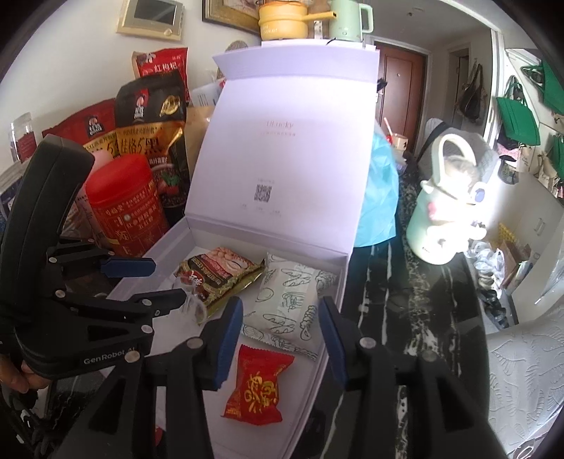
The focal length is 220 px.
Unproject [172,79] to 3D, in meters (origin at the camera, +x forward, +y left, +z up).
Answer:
(0.200, 0.142, 0.220)

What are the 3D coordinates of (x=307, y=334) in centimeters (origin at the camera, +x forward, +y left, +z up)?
(18.1, -2.5, -8.0)

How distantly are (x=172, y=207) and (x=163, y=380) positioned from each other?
1.030 feet

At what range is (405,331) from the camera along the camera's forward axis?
0.21 meters

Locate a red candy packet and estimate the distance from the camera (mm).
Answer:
(257, 388), 147 mm

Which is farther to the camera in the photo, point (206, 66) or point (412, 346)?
point (206, 66)

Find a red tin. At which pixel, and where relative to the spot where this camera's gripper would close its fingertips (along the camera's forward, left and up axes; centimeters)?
[127,208], offset (8.7, 18.7, 8.0)

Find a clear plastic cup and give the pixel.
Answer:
[190,304]

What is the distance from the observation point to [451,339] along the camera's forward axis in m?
0.19

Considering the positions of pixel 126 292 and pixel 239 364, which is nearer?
pixel 239 364

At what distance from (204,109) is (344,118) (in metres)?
0.22

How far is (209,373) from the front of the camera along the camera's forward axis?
0.216ft

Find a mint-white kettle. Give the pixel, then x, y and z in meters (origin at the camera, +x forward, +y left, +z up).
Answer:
(448, 215), at (0.219, -0.221, 0.038)

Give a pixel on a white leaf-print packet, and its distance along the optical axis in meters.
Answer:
(289,300), 0.193 meters

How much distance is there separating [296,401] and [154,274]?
21.9cm

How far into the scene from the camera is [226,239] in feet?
0.91

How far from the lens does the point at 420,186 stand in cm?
49.5

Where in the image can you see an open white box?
[338, 282]

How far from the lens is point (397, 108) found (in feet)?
8.92

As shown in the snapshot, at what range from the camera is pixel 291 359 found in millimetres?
177

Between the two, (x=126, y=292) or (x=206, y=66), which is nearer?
(x=126, y=292)

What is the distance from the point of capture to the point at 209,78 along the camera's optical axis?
0.57m

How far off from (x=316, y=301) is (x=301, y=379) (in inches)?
3.05
